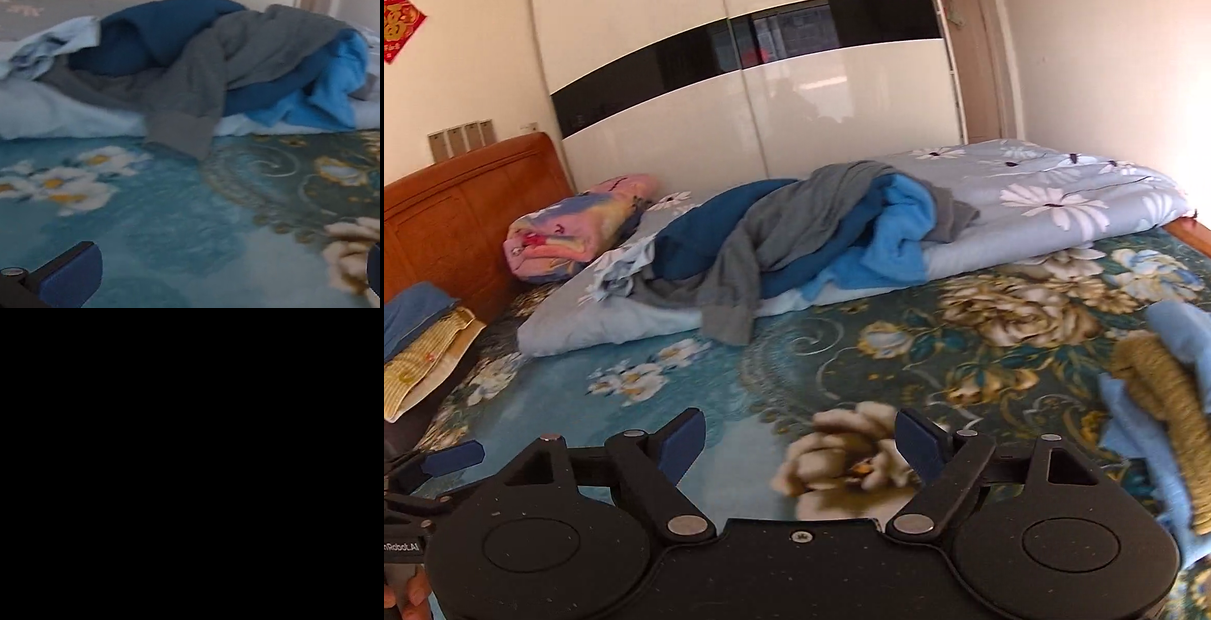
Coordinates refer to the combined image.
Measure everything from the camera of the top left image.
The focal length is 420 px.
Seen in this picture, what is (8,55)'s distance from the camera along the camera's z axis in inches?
20.15

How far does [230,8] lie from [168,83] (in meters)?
0.175

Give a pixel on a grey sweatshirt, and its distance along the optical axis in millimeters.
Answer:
(242, 61), 592 millimeters

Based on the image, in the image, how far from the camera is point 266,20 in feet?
2.048

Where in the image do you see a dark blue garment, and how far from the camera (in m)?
(153,39), 0.563 m

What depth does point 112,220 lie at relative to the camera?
1.422ft

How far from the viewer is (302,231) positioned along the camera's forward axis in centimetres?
43.7

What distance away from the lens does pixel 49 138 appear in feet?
1.888

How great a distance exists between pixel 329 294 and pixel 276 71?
0.364 meters

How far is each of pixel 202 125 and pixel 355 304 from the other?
0.983ft

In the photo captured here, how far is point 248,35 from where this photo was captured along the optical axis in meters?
0.603

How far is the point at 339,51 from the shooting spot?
642 mm

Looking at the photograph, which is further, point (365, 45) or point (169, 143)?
point (365, 45)

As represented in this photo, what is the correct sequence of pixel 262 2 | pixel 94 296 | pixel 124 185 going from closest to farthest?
pixel 94 296 < pixel 124 185 < pixel 262 2

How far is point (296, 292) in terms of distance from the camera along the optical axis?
13.89 inches

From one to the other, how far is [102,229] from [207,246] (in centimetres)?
10.9

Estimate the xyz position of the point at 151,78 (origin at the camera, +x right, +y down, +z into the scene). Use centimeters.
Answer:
(-5.8, -11.1, 60.5)

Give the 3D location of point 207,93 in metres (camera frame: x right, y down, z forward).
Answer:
(0.023, -0.080, 0.547)

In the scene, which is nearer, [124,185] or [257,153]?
[124,185]
